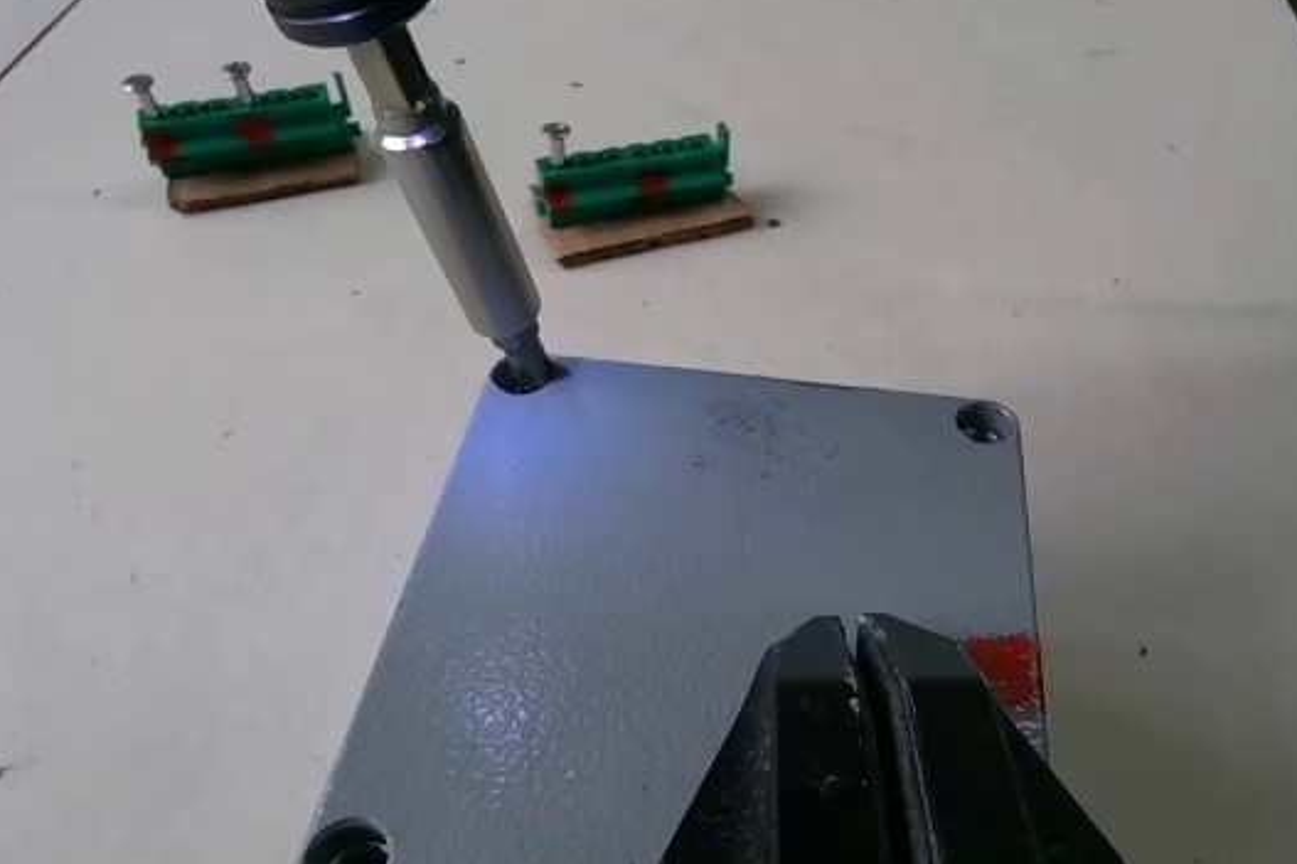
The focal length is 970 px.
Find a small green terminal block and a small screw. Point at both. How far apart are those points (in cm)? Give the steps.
Small green terminal block: pixel (670, 173), depth ≈ 22.4 cm
Small screw: pixel (146, 99), depth ≈ 21.7 cm
Gap in the image plane ≈ 12.0 cm
Depth gap = 22.4 - 21.7 = 0.7 cm
Total distance = sqrt(gap in the image plane^2 + depth gap^2) = sqrt(12.0^2 + 0.7^2) = 12.0 cm
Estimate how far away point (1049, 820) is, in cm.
6.8
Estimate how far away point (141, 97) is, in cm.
21.6
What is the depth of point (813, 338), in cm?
21.5
